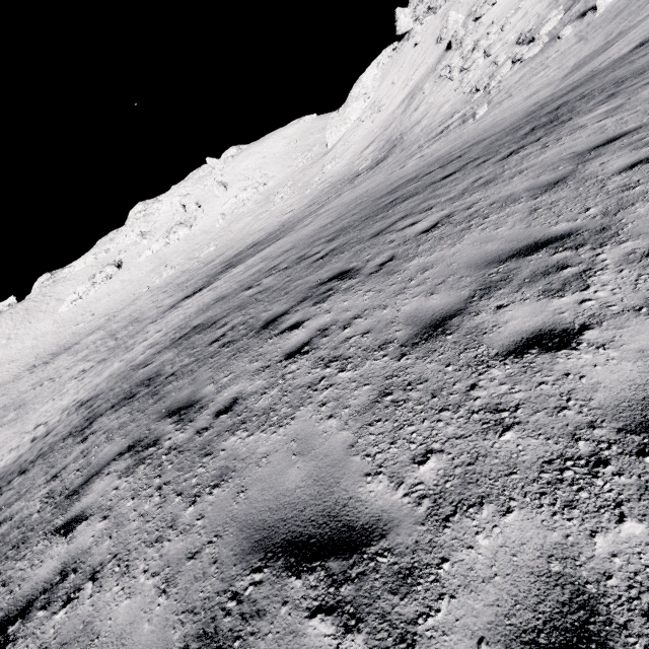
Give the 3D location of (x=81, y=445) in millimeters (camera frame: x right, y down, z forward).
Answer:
(-5420, 2705, 7242)

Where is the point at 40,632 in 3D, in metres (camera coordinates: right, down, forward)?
(-2.50, 2.71, 2.86)

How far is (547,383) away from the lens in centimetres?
238

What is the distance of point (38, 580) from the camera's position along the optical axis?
3.54 metres

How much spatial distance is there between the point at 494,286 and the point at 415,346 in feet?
4.01

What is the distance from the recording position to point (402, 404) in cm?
293

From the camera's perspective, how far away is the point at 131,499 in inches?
154

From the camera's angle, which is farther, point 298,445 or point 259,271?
point 259,271

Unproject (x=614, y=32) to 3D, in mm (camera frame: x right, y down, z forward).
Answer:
(13013, -13105, 14586)

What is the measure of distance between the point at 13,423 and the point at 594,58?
44381 millimetres

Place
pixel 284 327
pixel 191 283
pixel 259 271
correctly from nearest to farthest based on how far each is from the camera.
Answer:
pixel 284 327, pixel 259 271, pixel 191 283

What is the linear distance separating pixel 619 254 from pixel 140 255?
2766 inches

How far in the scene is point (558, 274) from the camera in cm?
340

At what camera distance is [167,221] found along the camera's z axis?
217 ft

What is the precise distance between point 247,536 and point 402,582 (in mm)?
1303

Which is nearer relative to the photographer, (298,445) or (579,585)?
(579,585)

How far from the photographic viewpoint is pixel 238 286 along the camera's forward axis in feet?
48.1

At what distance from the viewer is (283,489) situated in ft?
9.12

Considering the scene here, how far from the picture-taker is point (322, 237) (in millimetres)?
13250

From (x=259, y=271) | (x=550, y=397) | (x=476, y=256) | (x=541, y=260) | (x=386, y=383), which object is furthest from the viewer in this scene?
(x=259, y=271)

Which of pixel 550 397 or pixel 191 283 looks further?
pixel 191 283

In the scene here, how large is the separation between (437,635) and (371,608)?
14.1 inches

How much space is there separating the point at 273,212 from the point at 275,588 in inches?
1848
